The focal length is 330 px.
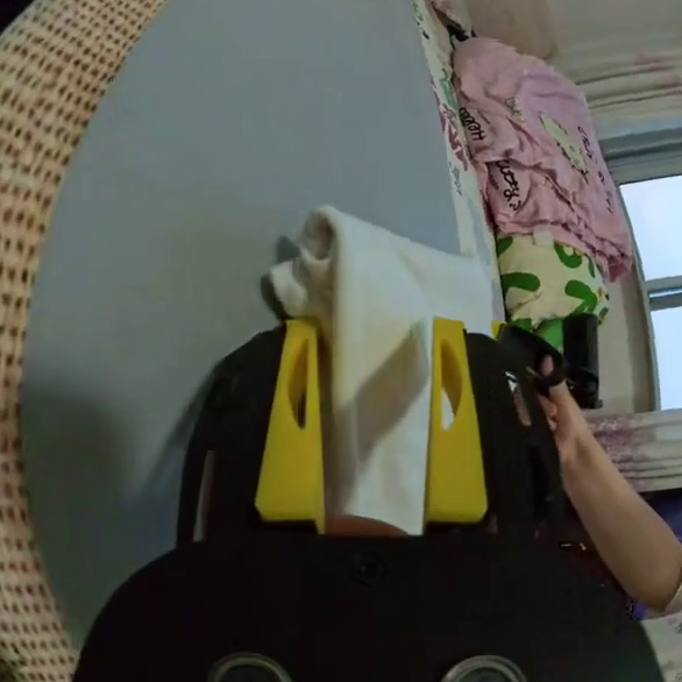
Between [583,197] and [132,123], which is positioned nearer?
[132,123]

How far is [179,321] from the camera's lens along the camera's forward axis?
0.513 ft

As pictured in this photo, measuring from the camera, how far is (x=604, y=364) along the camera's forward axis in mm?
1452

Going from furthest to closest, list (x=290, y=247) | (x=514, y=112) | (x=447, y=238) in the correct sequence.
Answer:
(x=514, y=112), (x=447, y=238), (x=290, y=247)

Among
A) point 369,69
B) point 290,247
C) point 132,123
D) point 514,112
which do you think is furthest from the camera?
point 514,112

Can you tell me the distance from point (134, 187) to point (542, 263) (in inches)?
46.68

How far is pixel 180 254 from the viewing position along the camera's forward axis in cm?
15.8

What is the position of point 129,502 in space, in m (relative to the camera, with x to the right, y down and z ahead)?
(-0.098, 0.075, 0.125)

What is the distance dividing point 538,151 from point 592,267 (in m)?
0.531

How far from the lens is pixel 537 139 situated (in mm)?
909

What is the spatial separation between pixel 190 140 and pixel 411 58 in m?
0.697

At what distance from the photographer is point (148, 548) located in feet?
0.413

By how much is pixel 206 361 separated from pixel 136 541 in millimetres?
99

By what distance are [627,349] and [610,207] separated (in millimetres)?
846

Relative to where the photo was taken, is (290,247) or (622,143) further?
(622,143)

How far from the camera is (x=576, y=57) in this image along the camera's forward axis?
4.915 feet

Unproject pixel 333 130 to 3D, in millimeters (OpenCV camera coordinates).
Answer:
(-11, -200, 275)

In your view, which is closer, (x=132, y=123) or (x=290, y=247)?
(x=132, y=123)

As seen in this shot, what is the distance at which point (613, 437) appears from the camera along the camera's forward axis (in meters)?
1.243

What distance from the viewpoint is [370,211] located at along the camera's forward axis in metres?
0.317

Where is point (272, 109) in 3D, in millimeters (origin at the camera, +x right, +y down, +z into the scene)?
(-57, -177, 213)

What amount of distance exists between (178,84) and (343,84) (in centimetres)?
22.4

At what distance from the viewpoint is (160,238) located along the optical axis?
14.8 cm
